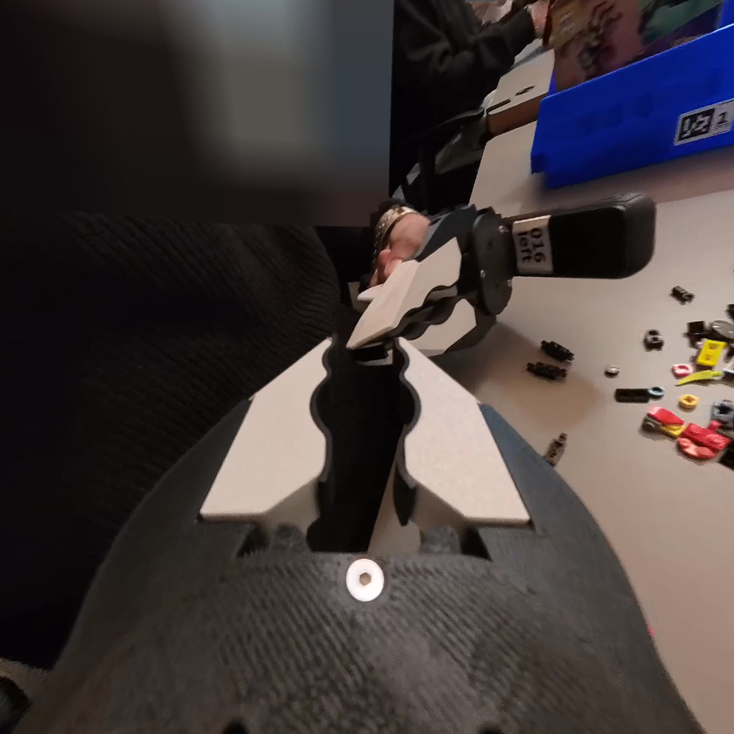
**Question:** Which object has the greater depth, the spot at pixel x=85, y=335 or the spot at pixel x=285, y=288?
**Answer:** The spot at pixel x=285, y=288.

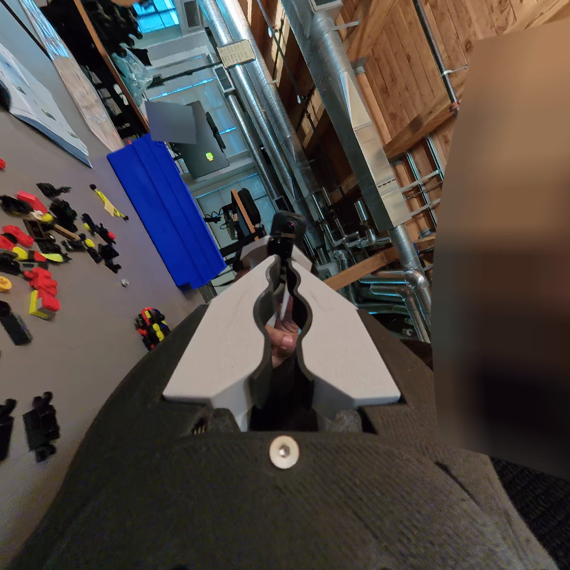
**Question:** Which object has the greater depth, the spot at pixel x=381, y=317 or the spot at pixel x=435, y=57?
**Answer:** The spot at pixel x=381, y=317.

